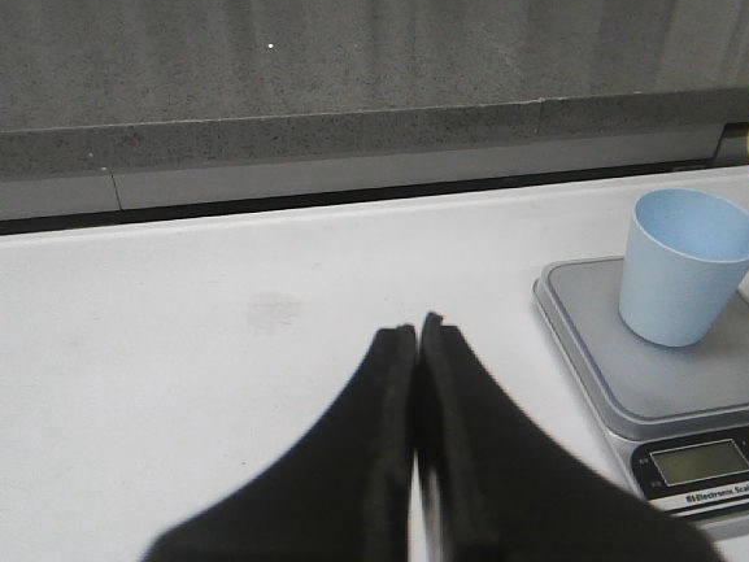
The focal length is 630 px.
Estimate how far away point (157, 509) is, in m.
0.354
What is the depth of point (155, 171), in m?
0.549
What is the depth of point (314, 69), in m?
0.612
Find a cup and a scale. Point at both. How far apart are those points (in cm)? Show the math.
Cup: pixel (682, 286), depth ≈ 37.8 cm
Scale: pixel (717, 428), depth ≈ 38.8 cm
Gap in the image plane ≈ 9.0 cm
Depth gap = 38.8 - 37.8 = 1.0 cm
Total distance = √(gap in the image plane² + depth gap²) = √(9.0² + 1.0²) = 9.1 cm
